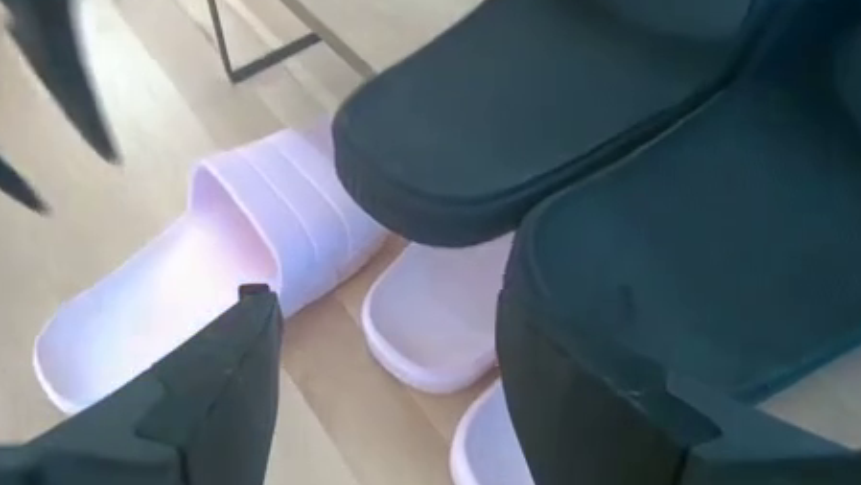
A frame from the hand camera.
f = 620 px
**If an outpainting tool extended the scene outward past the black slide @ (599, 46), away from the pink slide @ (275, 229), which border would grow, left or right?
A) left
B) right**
B

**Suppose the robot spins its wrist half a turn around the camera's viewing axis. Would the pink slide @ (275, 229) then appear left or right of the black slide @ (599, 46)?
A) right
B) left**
A

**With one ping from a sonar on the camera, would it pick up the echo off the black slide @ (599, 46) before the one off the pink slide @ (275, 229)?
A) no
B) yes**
B

